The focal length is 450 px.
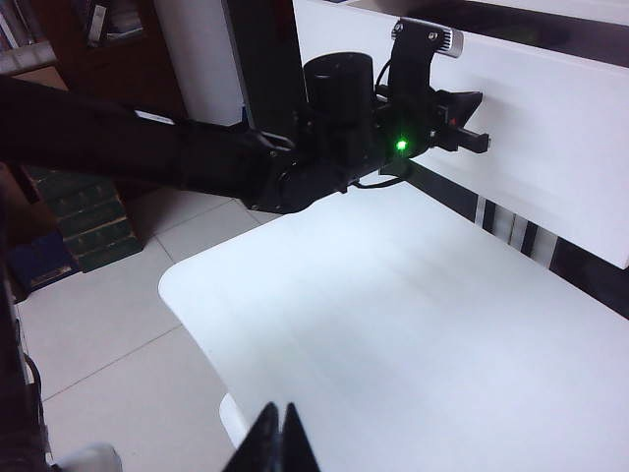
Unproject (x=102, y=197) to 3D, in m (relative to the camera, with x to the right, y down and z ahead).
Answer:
(-0.910, -0.156, 1.879)

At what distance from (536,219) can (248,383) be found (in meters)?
0.398

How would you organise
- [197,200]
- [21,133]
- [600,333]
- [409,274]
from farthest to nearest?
[197,200]
[409,274]
[600,333]
[21,133]

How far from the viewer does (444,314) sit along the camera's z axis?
1.927 feet

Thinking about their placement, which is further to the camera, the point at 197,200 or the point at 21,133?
the point at 197,200

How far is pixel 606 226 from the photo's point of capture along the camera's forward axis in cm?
46.9

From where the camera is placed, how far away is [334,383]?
52.3 centimetres

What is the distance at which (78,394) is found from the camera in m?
1.522

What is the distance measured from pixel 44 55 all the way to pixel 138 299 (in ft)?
3.608

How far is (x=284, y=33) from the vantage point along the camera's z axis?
206.7 centimetres

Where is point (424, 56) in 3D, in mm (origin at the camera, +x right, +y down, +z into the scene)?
(94, -162, 408)

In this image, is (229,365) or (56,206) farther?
(56,206)

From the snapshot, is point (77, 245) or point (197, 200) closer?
point (77, 245)

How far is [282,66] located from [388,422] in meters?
1.962

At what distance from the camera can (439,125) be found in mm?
442

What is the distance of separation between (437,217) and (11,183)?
1.866m

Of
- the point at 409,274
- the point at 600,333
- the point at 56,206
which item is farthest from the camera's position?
the point at 56,206

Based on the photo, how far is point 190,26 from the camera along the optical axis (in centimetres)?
223.2

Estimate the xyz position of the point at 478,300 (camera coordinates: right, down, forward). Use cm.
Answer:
(21.1, 8.8, 59.9)

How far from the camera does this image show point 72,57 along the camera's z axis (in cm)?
192.7

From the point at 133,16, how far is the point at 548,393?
86.46 inches

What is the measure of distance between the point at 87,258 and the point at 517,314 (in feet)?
6.225

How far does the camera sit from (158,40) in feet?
6.916
